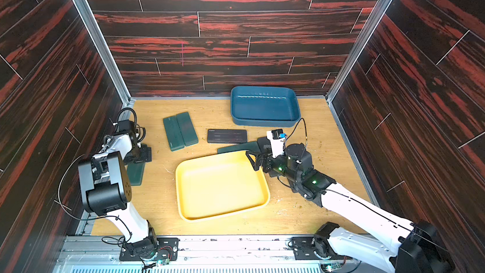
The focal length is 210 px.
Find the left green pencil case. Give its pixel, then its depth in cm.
(174, 134), 104.4 cm
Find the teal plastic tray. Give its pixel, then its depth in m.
(268, 107), 1.212 m
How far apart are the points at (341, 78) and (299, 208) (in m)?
0.722
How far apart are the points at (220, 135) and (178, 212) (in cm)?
40.8
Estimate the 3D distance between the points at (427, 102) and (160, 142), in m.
1.027
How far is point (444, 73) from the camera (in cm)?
62.3
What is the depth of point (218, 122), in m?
1.121
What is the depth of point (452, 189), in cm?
60.4
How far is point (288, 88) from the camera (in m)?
1.160
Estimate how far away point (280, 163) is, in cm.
68.6
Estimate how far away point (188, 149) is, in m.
1.021
